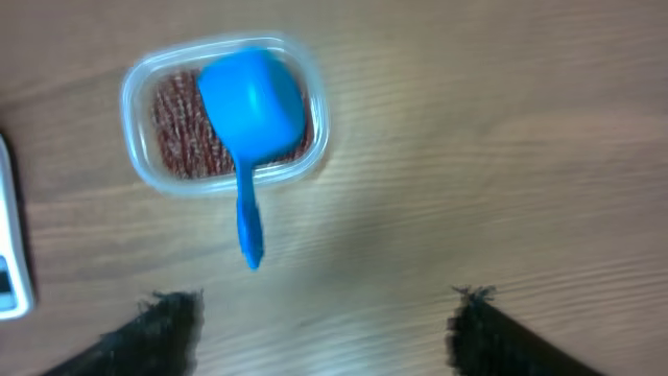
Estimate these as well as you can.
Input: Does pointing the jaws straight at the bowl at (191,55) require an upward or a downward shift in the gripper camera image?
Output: up
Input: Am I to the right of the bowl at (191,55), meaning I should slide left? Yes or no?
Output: Yes
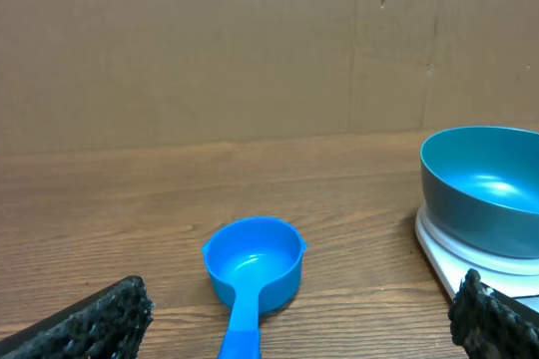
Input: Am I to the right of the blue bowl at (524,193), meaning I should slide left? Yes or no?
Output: No
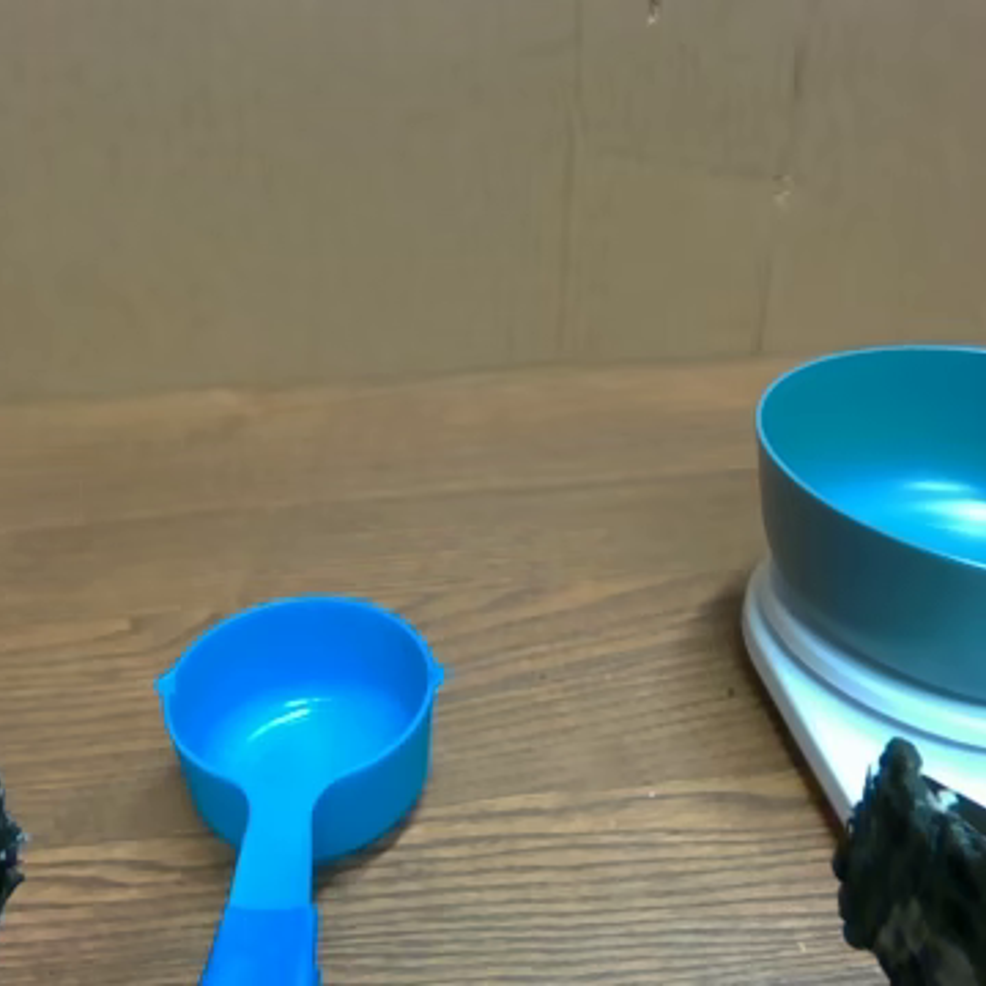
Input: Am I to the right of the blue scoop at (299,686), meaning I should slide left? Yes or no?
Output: Yes
